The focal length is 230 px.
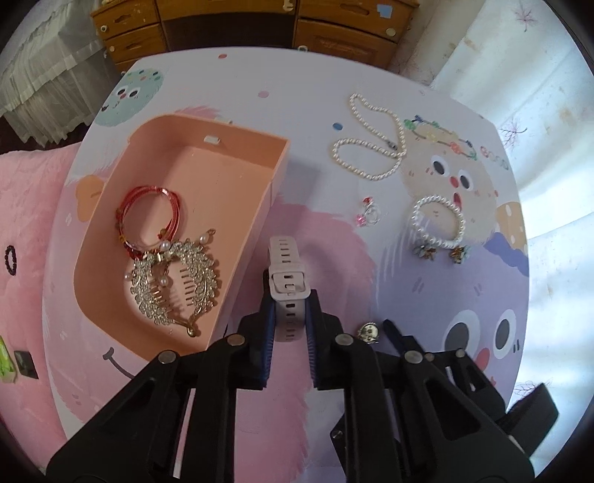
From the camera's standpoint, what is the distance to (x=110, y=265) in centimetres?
15.0

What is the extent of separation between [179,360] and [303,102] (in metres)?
0.25

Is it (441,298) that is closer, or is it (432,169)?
(441,298)

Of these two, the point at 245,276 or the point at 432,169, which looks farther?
the point at 432,169

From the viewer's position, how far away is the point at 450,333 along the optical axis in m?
0.17

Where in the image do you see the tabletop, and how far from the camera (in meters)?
(297, 92), 0.226 meters

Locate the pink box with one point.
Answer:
(275, 185)

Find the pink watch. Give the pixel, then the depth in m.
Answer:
(288,275), 0.124 m

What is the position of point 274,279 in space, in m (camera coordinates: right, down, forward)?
(-0.009, 0.025, 0.122)

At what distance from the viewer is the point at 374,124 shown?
22.4cm

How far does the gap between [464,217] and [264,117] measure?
25.0cm

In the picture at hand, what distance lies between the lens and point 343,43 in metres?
0.55

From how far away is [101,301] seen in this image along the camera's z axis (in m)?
0.13

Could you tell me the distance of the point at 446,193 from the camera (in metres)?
0.21

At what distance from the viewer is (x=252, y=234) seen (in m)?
0.14

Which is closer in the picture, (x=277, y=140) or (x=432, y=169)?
(x=277, y=140)

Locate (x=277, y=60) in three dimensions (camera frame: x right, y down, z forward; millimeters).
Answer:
(-19, -231, 241)

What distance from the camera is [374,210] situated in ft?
0.65

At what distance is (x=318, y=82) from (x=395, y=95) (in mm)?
107

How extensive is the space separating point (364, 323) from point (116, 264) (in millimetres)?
219
